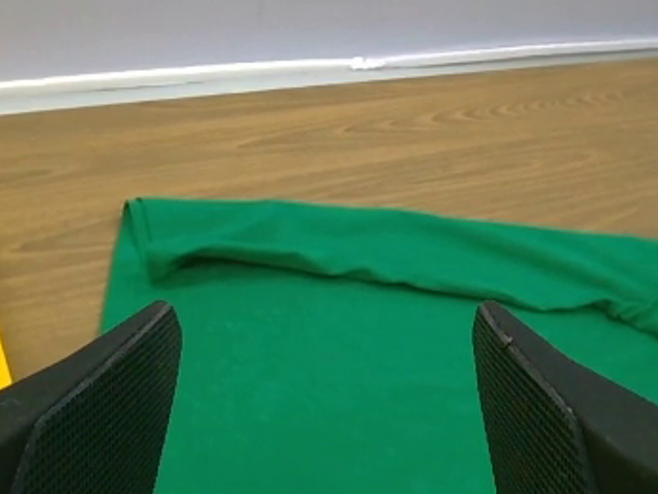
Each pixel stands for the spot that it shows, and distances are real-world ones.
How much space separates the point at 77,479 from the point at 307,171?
0.53 metres

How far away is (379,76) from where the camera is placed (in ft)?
2.49

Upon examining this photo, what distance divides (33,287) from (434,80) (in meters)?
0.44

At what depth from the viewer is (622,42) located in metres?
0.88

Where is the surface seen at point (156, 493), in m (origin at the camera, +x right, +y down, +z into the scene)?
(-0.097, 0.138, 0.425)

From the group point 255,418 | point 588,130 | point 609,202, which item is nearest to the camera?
point 255,418

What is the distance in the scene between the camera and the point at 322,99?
2.260ft

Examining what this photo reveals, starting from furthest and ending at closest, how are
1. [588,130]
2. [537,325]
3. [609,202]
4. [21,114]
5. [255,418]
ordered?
[588,130], [609,202], [21,114], [537,325], [255,418]

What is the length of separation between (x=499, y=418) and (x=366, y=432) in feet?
1.17

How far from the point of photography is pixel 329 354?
1.657 feet

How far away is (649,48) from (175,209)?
0.65 meters

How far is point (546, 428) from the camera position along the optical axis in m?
0.09

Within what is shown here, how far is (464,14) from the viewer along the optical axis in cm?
76.6

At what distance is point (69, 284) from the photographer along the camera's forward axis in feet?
1.66

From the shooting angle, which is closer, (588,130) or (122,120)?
(122,120)

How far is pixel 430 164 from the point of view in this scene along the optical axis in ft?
2.15

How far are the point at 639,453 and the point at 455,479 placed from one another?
409 mm

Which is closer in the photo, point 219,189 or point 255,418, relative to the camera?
point 255,418

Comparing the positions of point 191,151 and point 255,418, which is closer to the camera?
point 255,418

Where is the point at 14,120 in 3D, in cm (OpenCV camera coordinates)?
(-25.1, -10.1, 59.8)

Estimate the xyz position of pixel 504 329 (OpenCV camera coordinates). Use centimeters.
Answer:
(3.0, 1.4, 12.4)

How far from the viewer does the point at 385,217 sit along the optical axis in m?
0.59

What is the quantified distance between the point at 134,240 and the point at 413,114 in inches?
11.70
